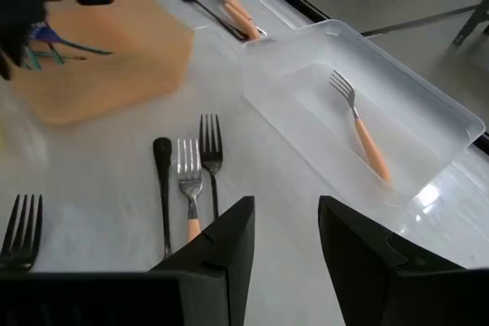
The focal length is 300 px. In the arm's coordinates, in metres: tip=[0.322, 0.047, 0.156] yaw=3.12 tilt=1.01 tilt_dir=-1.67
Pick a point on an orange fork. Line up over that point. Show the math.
Orange fork: at (367, 144)
Spot straight below the gripper: (253, 304)
Error right in the image ≈ 0.134 m
Error up in the image ≈ 0.183 m
Image right, in the arm's axes = (cos(yaw), sin(yaw)) = (cos(3.12), sin(3.12)) = (-1.000, 0.022)
Image up, in the arm's axes = (-sin(yaw), cos(yaw)) = (-0.022, -1.000)
Move = error right × image right + error up × image up = 0.134 × (-1.000, 0.022) + 0.183 × (-0.022, -1.000) = (-0.138, -0.180) m
Target = tip + move = (0.322, 0.047) + (-0.138, -0.180) = (0.184, -0.133) m
Length of the move = √((-0.138)² + (-0.180)²) = 0.227 m
Lined up to begin with (within 0.02 m)? 0.227 ≥ 0.02, so no
